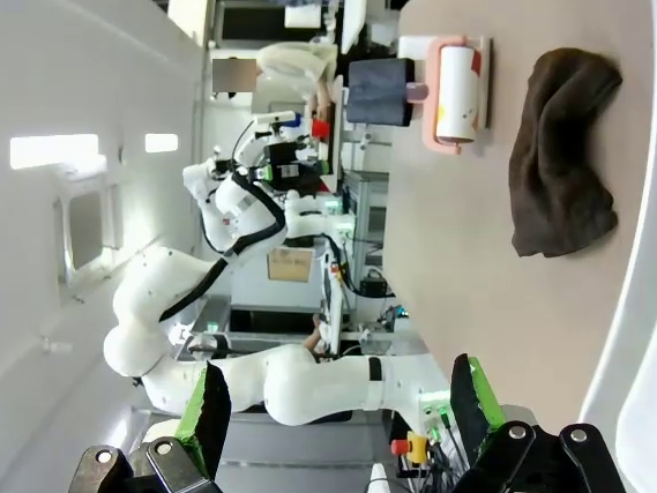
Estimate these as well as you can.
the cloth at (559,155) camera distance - 25.3 centimeters
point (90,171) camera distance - 254.6 centimeters
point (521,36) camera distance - 35.3 centimeters
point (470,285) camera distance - 48.2 centimeters
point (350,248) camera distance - 227.7 centimeters
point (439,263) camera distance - 59.7 centimeters
